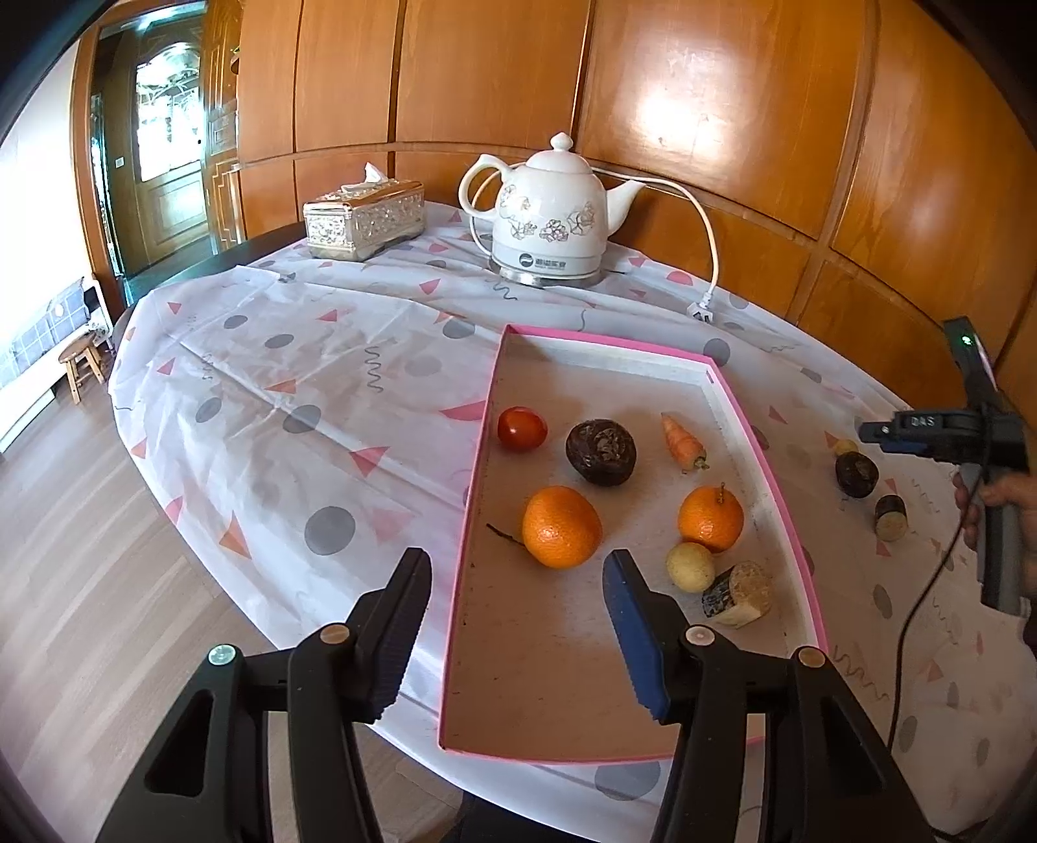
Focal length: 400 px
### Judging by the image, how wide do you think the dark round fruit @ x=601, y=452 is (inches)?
Around 1.7in.

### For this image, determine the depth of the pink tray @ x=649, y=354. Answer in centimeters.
Around 32.5cm.

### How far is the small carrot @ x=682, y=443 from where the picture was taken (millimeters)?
Around 255mm.

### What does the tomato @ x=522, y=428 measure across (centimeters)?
Around 3.2cm.

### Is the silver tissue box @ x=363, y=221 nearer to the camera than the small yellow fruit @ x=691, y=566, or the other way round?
The small yellow fruit.

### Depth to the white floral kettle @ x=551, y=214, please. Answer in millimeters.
Around 400mm.

